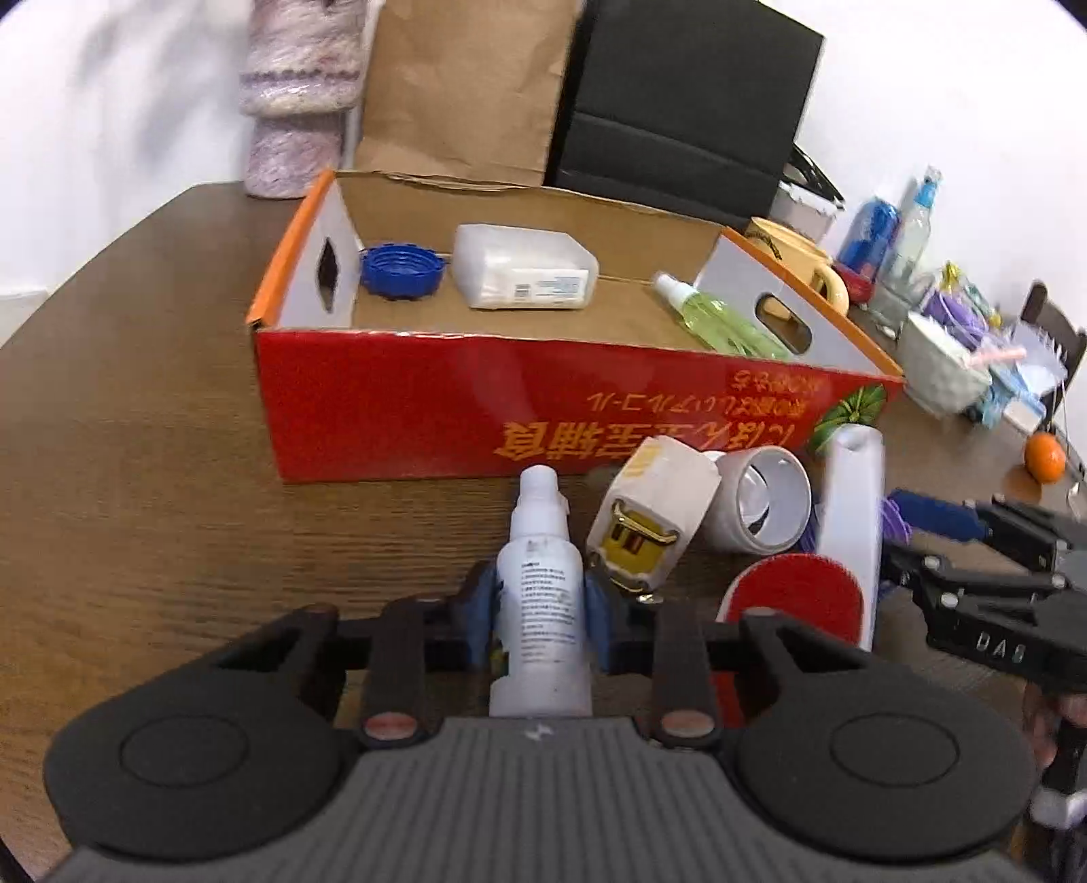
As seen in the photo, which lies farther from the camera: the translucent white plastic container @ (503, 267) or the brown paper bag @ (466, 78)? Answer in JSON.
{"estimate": "brown paper bag"}
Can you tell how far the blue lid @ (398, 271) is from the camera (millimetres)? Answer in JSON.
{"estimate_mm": 295}
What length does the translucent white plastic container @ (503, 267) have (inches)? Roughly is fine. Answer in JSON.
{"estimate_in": 4}
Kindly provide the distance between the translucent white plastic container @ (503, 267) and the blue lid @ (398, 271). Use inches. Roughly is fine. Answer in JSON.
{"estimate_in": 3}
